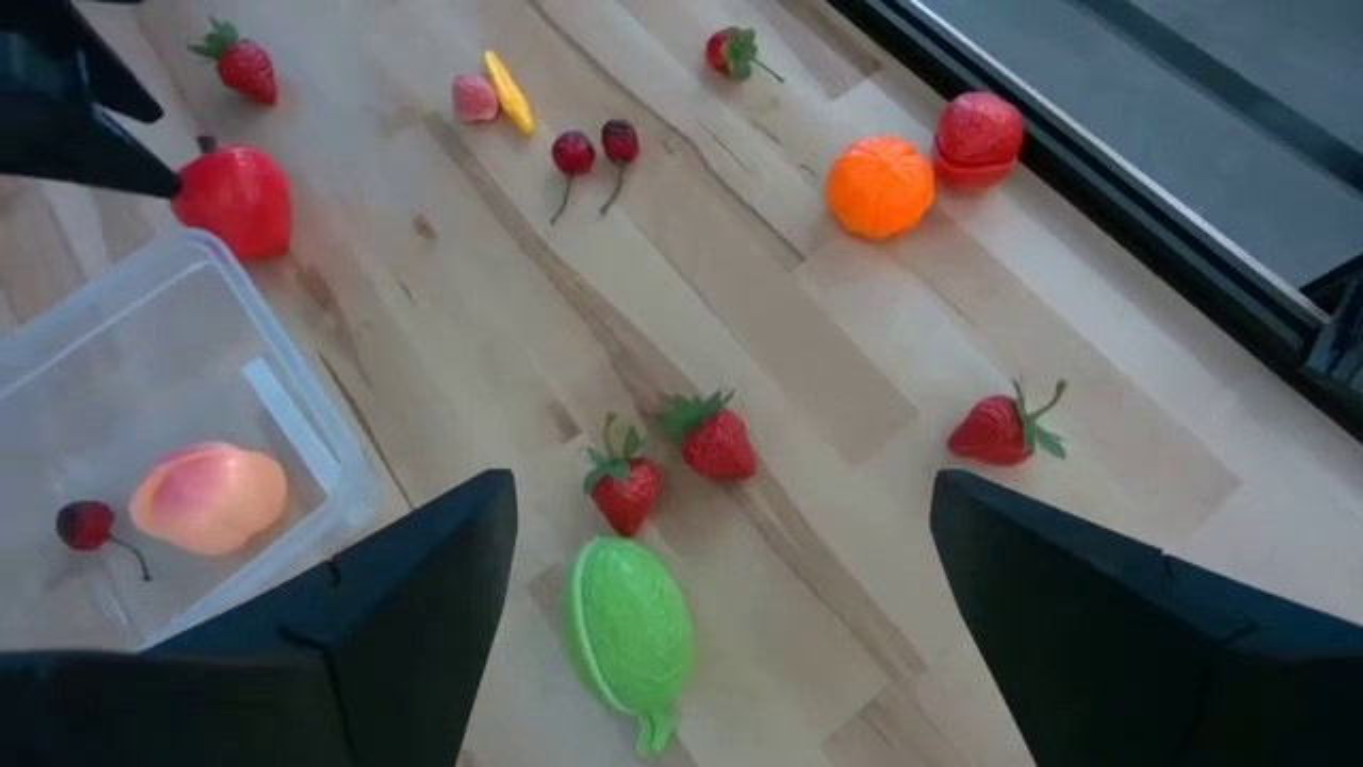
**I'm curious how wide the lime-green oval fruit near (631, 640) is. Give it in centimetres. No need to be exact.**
5

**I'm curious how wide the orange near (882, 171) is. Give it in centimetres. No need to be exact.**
5

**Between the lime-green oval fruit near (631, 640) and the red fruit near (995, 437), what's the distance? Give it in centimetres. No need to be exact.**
18

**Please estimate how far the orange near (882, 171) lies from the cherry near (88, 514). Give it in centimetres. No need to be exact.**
42

